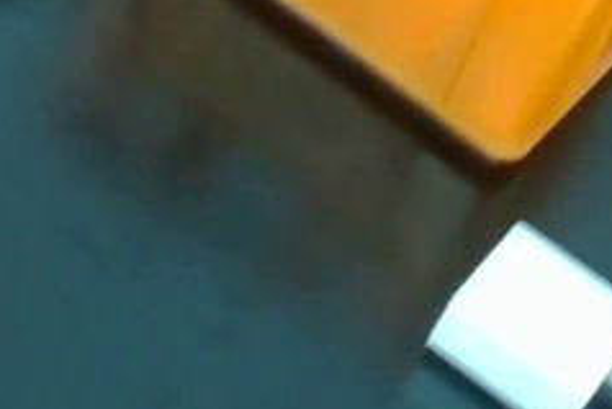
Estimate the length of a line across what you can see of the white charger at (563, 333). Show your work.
Real size ~ 5.0 cm
Edge pixels: (507, 408), (603, 280)
Size in the image = sqrt((603 - 507)**2 + (408 - 280)**2) = 160 px
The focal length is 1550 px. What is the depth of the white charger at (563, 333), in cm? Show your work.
Depth = focal length * real size / size in the image = 1550 * 5.0 / 160 = 48.4 cm
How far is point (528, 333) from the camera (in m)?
0.478
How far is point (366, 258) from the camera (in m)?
0.508
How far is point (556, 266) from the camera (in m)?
0.494
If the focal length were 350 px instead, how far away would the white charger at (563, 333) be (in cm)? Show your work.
Depth = focal length * real size / size in the image = 350 * 5.0 / 160 = 10.9 cm
